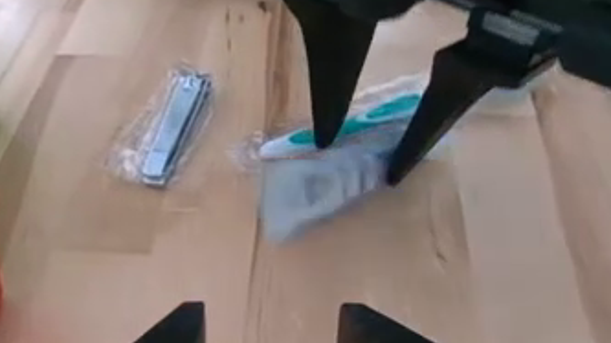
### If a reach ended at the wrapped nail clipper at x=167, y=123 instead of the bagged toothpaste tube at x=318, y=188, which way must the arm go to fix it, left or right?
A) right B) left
A)

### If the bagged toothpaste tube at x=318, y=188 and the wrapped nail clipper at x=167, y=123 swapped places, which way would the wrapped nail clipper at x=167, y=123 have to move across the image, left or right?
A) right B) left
A)

